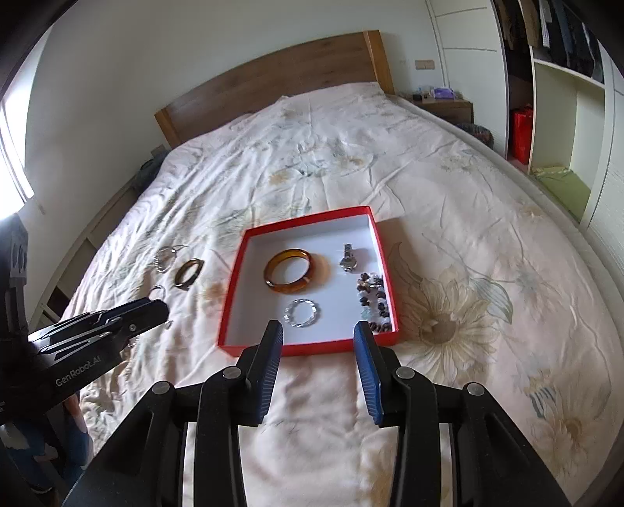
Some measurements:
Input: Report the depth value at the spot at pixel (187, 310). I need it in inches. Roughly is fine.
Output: 14 inches
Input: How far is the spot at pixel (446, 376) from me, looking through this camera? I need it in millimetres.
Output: 198 millimetres
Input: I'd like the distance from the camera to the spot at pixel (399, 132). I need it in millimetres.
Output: 613 millimetres
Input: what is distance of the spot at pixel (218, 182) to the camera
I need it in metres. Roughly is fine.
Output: 0.71 metres
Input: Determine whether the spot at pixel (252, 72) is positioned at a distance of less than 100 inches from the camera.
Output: yes
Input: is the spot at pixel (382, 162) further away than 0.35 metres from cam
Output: yes
